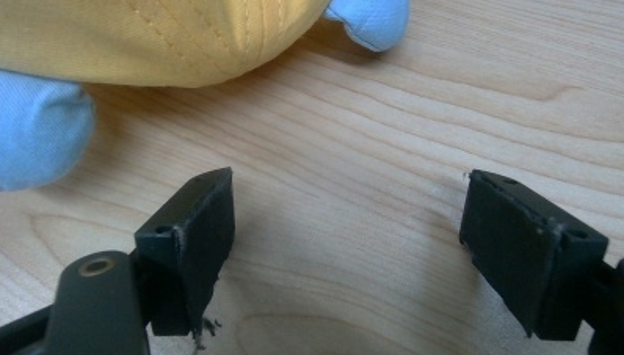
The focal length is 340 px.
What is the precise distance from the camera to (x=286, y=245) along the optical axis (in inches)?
4.26

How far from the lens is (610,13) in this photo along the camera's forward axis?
16.0 centimetres

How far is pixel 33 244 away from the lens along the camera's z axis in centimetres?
10.8

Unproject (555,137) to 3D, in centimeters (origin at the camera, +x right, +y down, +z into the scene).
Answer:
(9.3, -1.5, 12.8)

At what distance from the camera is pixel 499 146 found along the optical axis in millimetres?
126

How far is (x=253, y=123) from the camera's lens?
0.428 ft

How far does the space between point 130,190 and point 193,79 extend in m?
0.045

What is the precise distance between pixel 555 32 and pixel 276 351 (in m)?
0.178

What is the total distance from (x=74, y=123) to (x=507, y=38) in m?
0.172

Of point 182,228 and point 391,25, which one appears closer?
point 182,228

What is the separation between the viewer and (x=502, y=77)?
14.2cm

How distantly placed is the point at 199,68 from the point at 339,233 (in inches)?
2.60

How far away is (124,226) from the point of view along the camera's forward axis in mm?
111

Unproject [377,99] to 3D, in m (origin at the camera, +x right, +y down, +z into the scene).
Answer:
(0.026, -0.031, 0.136)

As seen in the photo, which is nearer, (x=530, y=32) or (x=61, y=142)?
(x=61, y=142)

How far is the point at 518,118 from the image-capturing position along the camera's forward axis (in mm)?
132

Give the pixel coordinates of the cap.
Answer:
(156, 32)

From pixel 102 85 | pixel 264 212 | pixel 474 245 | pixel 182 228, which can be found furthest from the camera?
pixel 102 85
